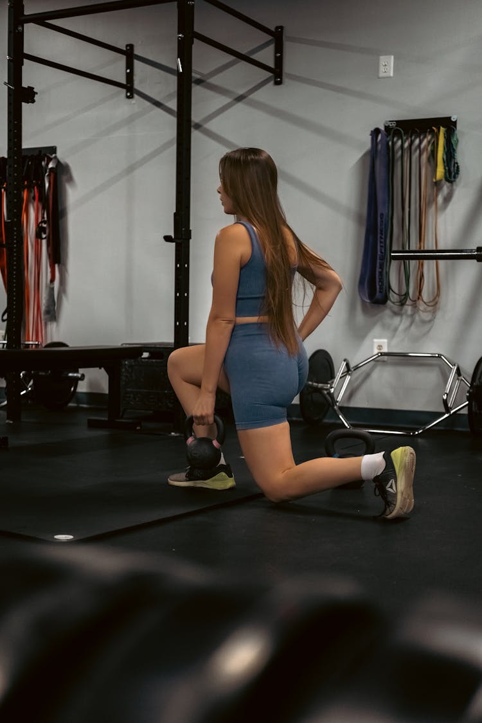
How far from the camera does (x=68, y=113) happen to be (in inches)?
249

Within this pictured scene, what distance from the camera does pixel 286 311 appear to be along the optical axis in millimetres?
2779

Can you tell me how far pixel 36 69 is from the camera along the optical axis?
643 centimetres

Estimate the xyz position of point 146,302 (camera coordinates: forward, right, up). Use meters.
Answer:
(6.11, -0.67, 0.42)

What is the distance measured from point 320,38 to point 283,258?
3.24m

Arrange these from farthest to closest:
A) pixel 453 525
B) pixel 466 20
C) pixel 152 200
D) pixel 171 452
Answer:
pixel 152 200 → pixel 466 20 → pixel 171 452 → pixel 453 525

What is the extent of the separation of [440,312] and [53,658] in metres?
3.93

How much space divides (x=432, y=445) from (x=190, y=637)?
9.79 ft

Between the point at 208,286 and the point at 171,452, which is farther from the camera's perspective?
the point at 208,286

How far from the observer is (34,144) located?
6.48 m

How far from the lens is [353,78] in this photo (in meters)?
5.41

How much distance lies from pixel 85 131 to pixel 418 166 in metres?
2.48

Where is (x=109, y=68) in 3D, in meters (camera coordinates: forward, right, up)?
(6.14, -0.94, 2.09)

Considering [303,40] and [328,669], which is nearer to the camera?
[328,669]

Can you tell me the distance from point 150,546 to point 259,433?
534 millimetres

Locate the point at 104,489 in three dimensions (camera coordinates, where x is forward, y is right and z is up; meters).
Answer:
(3.23, -0.51, -0.48)

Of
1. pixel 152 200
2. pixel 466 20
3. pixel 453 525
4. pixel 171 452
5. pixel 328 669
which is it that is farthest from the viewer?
pixel 152 200

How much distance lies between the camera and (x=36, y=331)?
6.55 m

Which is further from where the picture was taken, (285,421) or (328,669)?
(285,421)

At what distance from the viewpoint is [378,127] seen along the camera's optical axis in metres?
5.30

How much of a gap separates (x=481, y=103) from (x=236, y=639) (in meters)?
4.17

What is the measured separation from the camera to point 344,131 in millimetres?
5453

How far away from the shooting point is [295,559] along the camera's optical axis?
2.33 metres
